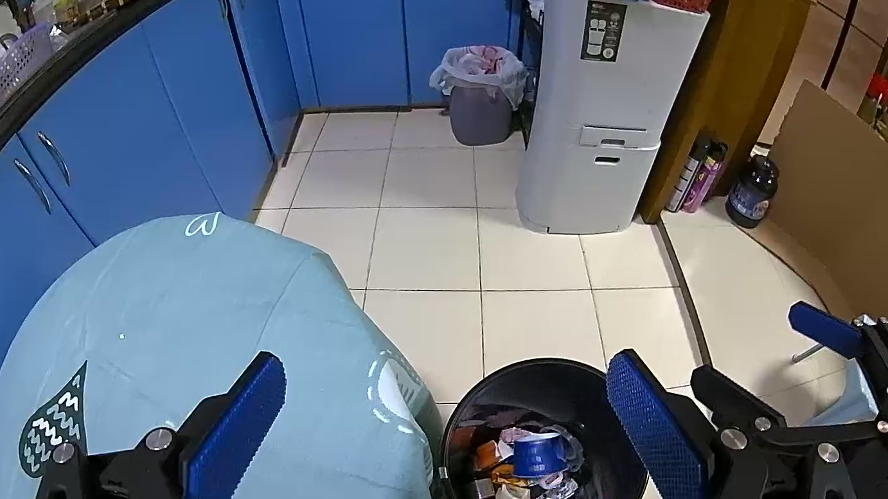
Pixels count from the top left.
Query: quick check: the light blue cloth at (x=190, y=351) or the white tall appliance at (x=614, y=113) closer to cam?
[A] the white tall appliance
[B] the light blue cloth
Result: B
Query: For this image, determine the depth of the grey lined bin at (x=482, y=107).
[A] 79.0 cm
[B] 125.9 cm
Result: B
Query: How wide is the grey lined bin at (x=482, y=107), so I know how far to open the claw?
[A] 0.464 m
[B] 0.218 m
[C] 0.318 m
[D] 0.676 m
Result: B
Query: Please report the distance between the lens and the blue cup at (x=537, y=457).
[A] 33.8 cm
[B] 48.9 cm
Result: B
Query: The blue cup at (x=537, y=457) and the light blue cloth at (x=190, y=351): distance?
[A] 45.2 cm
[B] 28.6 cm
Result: A
